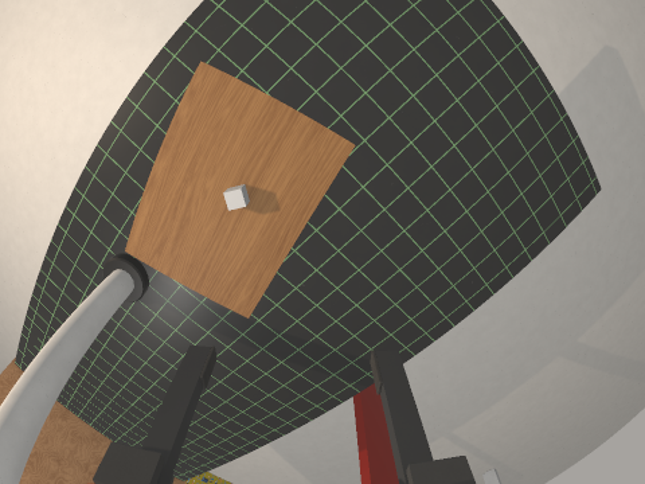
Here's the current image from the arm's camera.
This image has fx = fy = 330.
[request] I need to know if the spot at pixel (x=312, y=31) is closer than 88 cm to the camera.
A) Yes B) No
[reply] A
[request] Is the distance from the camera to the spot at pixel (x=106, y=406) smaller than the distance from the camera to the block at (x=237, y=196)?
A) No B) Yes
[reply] A
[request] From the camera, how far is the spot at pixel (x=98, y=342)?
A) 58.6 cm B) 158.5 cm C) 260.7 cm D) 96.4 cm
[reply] A
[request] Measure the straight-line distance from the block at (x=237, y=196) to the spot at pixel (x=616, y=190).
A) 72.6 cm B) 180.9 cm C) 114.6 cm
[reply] B
